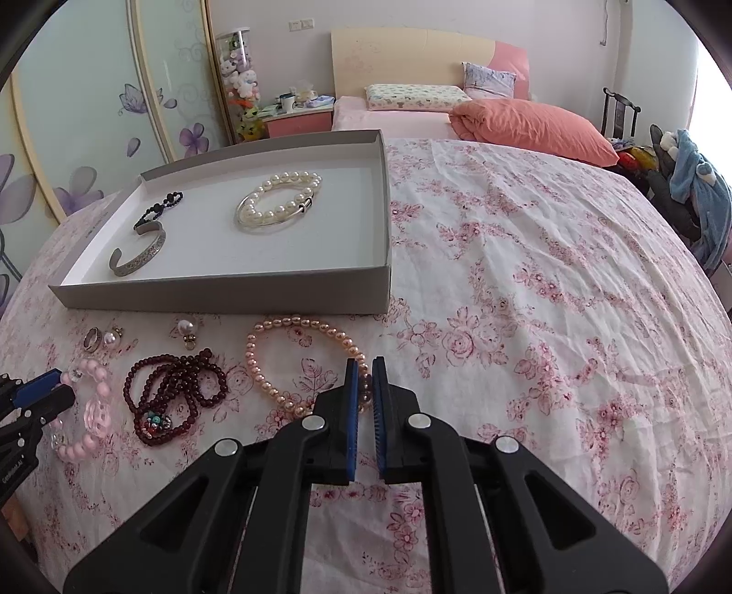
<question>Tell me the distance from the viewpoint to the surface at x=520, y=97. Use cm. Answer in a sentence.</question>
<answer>From the viewpoint of this photo, the surface at x=520, y=97 is 152.6 cm away.</answer>
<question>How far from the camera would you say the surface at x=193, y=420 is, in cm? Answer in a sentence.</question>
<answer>Measured from the camera, the surface at x=193, y=420 is 11.2 cm away.</answer>
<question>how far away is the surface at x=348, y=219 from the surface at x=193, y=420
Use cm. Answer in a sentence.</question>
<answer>In the real scene, the surface at x=193, y=420 and the surface at x=348, y=219 are separated by 16.7 cm, point to point.</answer>
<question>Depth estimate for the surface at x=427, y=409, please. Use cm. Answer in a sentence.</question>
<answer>The estimated depth of the surface at x=427, y=409 from the camera is 11.6 cm.</answer>
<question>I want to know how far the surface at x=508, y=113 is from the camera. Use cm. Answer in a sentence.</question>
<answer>From where the picture was taken, the surface at x=508, y=113 is about 81.3 cm away.</answer>
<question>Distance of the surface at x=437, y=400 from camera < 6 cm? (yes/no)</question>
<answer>no</answer>
